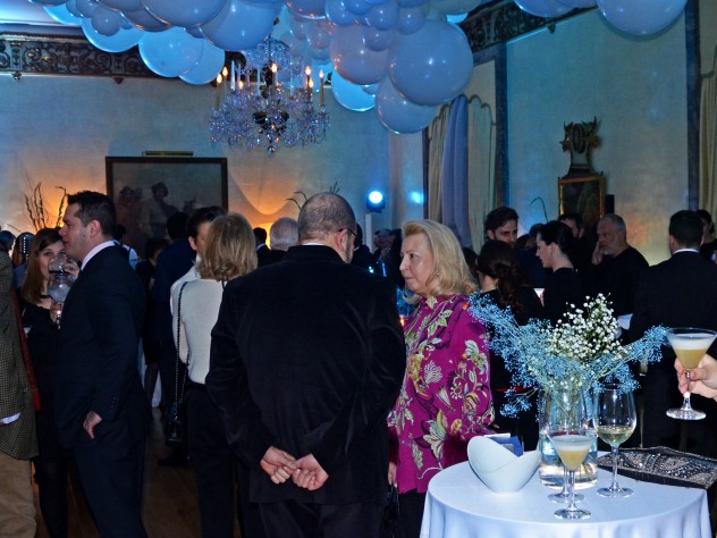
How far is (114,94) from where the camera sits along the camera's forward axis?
47.9 ft

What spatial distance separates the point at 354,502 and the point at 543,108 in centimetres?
897

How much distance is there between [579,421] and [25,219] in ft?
43.0

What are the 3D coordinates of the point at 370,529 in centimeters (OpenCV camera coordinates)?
(4, 81, 286)

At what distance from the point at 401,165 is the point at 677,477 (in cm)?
1287

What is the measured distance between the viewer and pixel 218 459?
12.2 ft

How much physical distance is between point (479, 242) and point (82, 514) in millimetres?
7830

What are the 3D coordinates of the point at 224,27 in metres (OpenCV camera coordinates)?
(-0.75, -1.35, 5.30)

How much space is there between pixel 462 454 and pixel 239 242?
1.34 meters

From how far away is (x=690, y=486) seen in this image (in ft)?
7.82

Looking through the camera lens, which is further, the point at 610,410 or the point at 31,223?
the point at 31,223

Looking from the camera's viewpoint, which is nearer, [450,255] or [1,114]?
[450,255]

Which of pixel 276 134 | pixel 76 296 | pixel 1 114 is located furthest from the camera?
pixel 1 114

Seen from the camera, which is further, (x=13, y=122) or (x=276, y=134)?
(x=13, y=122)

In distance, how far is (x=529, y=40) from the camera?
11.4 m

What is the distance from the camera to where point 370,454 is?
2845 mm

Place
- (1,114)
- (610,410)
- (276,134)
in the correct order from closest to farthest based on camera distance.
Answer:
(610,410), (276,134), (1,114)

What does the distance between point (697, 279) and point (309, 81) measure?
7150 millimetres

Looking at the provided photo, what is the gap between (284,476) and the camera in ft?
9.08

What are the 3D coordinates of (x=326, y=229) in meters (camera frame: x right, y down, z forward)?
(-0.10, -0.12, 2.87)

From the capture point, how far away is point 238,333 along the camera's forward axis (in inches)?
111

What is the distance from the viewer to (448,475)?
2610 mm

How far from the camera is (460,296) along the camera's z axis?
317 cm
